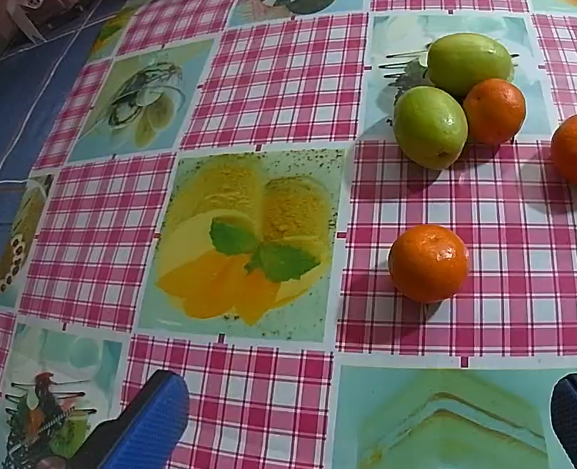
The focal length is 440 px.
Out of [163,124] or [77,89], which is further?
[77,89]

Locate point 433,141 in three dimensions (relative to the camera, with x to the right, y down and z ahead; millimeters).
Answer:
(71, -47, 206)

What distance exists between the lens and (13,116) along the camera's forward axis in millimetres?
416

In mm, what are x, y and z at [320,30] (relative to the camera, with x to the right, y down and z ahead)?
(19, -156, 310)

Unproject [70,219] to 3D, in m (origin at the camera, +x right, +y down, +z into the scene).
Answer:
(-0.168, -0.012, 0.306)

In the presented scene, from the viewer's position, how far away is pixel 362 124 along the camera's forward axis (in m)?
0.260

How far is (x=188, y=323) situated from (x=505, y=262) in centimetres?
17.1

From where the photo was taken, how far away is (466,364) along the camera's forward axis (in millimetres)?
183

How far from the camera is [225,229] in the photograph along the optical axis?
0.841 ft

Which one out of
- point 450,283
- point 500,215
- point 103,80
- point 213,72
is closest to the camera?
point 450,283

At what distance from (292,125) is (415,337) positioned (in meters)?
0.154

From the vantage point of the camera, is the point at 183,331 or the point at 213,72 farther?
the point at 213,72

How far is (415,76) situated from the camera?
0.871ft

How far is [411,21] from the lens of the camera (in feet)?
0.947

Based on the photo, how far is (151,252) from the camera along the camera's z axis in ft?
0.873

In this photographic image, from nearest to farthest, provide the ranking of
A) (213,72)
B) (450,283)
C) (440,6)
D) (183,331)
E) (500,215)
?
1. (450,283)
2. (500,215)
3. (183,331)
4. (440,6)
5. (213,72)

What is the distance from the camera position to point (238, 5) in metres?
0.353

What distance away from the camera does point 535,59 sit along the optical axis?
244 mm

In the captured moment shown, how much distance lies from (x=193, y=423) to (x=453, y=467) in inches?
5.09

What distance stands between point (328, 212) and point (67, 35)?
17.56 inches

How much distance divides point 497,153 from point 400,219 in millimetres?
70

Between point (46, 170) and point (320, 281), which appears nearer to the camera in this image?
point (320, 281)

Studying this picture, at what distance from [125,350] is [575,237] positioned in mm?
259
